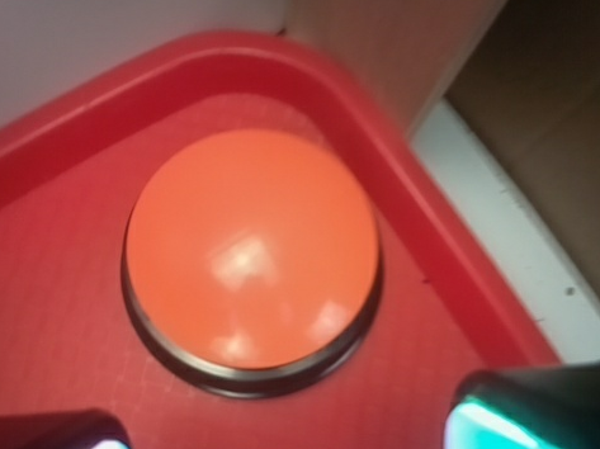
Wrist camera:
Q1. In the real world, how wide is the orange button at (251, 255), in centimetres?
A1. Approx. 7.0 centimetres

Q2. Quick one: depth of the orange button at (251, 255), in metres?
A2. Approx. 0.113 metres

